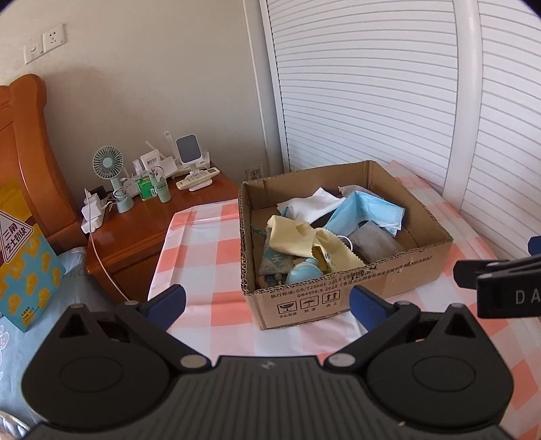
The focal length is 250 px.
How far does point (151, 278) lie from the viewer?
2.054 feet

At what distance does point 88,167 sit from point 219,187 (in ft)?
1.762

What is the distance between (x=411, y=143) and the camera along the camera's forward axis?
0.508 metres

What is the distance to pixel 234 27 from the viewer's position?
74.0 cm

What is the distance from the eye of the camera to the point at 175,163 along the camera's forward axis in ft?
2.649

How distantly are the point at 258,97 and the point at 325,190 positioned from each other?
0.686m

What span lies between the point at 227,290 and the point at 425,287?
0.915 ft

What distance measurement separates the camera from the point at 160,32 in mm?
631

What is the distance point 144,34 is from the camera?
60.8 centimetres

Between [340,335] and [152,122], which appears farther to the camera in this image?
[152,122]

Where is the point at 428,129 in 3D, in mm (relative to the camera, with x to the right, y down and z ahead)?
(357, -218, 447)

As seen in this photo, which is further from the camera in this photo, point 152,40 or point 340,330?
point 152,40

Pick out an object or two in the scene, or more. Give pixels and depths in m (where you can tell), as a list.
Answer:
- open cardboard box (342, 294): 0.260 m
- small fan (107, 167): 0.630 m
- grey cloth (372, 241): 0.322 m
- wooden nightstand (142, 223): 0.628 m
- blue face mask (369, 209): 0.366 m
- snack bag (24, 264)

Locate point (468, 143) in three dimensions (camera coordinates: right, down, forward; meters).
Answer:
(0.374, -0.159, 0.339)

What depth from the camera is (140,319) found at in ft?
0.257

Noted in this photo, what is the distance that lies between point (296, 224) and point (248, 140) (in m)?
0.772

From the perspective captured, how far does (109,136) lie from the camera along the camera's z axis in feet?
2.420

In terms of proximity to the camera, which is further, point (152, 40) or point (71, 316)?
point (152, 40)
